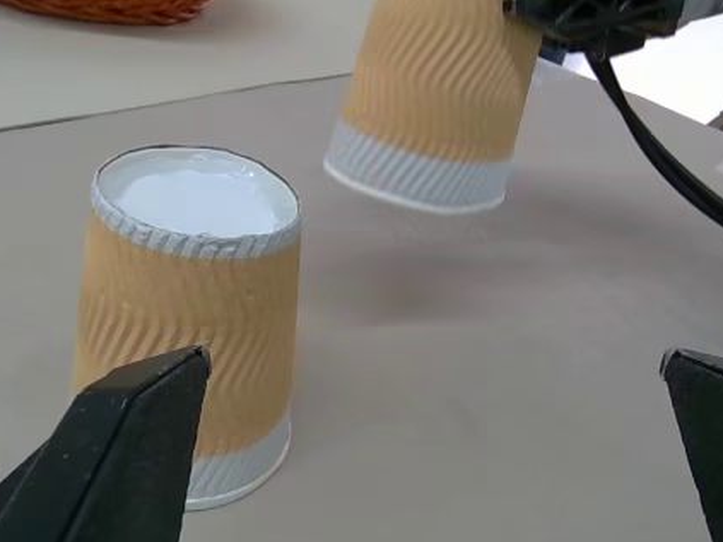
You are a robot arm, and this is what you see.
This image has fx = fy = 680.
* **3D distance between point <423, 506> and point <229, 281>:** 0.096 metres
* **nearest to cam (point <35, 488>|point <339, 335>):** point <35, 488>
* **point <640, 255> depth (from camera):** 0.391 metres
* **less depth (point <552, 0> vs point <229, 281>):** point <229, 281>
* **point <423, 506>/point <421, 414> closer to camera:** point <423, 506>
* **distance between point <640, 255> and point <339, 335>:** 0.214 metres
